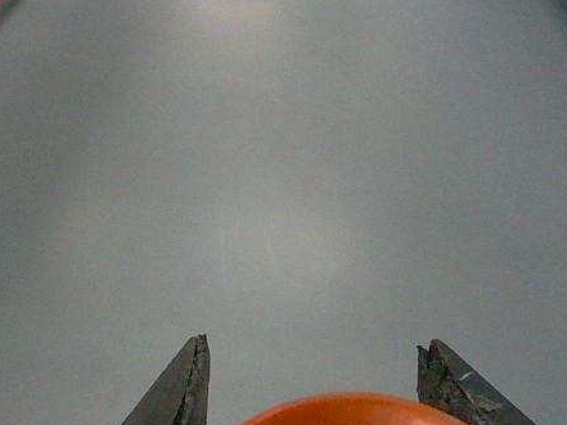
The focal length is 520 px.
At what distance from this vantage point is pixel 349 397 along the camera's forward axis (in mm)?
77

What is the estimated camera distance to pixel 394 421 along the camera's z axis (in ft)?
0.21

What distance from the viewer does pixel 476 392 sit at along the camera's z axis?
0.09 m

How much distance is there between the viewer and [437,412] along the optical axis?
0.07m
